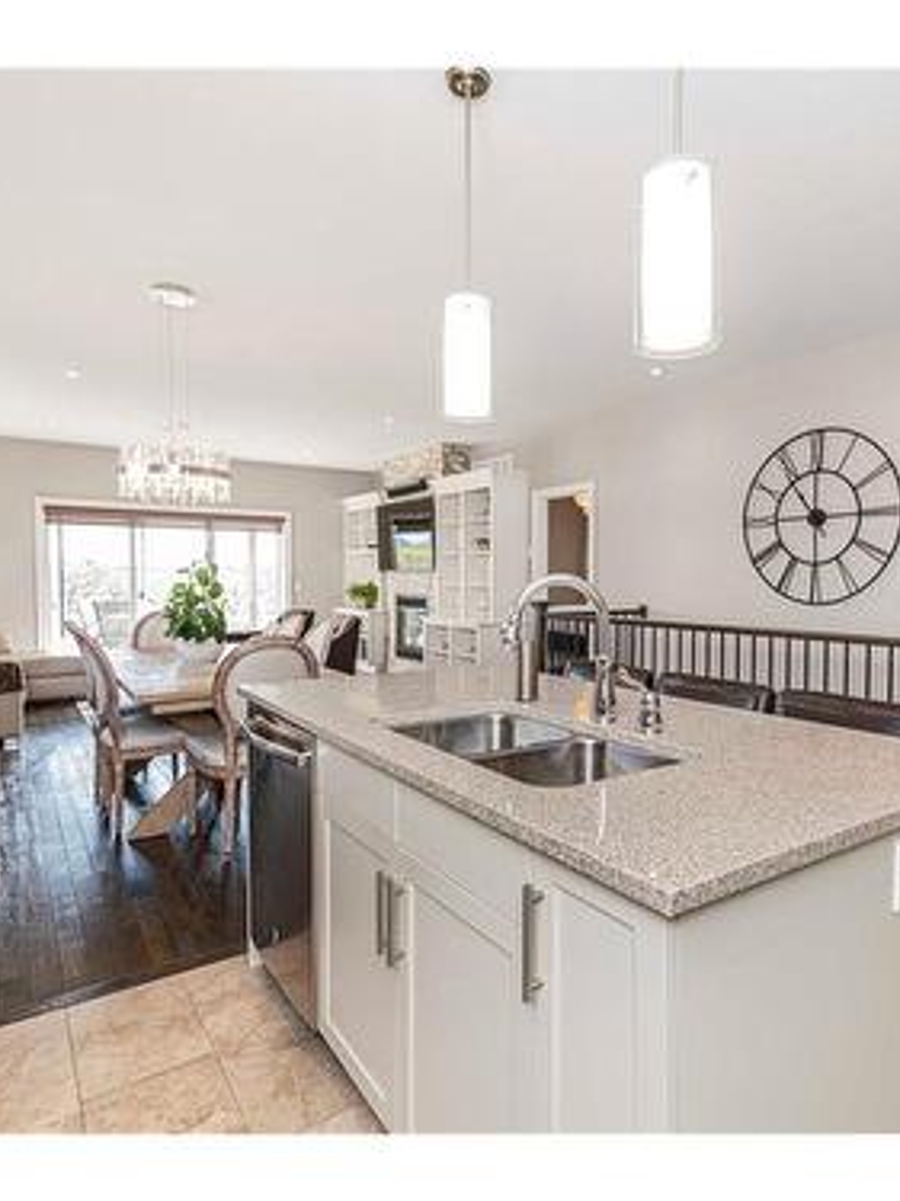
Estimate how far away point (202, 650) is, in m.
4.344
